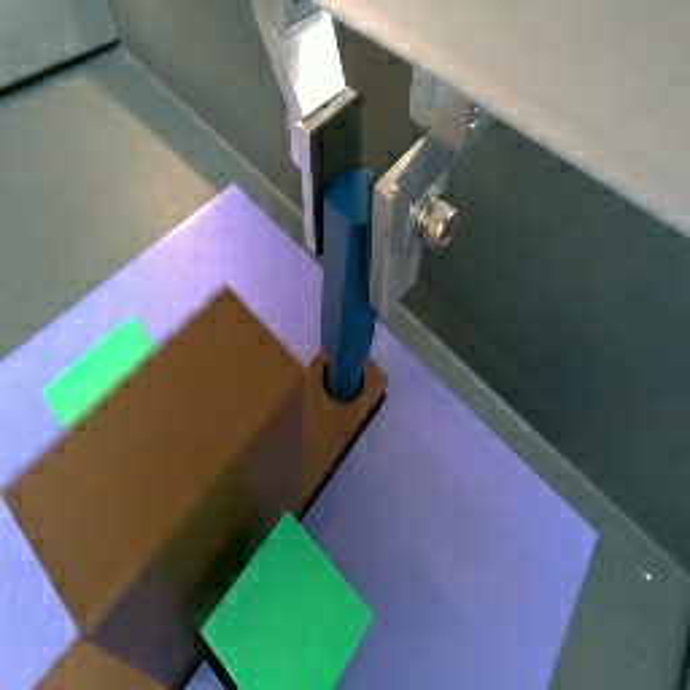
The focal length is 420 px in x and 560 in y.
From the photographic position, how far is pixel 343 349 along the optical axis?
0.538ft

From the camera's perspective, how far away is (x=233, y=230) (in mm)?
231

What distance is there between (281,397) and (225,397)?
13 millimetres

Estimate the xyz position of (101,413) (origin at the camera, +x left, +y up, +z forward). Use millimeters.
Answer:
(50, -11, 88)

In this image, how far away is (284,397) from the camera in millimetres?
96

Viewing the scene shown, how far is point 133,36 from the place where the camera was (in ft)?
1.23

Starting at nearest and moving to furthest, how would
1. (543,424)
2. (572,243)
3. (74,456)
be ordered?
1. (74,456)
2. (572,243)
3. (543,424)

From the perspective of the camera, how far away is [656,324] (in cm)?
20.8

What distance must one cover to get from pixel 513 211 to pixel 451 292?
54 millimetres

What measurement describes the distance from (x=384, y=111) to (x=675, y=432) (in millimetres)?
206

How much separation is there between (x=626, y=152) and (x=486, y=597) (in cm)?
14.1

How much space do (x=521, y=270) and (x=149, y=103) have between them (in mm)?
317

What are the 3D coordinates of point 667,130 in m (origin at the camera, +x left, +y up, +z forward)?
(-0.044, 0.021, 0.055)

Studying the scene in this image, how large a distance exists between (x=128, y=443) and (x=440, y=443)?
13.8 cm

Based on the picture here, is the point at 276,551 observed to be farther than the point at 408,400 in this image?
No

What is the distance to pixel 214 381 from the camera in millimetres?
95

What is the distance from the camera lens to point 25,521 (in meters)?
0.08

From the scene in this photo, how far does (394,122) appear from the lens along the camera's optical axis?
25.2 cm

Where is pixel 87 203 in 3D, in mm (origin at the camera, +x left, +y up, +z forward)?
(179, 76, 299)

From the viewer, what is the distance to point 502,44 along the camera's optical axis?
66 millimetres

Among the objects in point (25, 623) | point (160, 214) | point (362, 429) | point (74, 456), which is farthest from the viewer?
point (160, 214)

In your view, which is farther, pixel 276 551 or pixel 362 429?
pixel 362 429
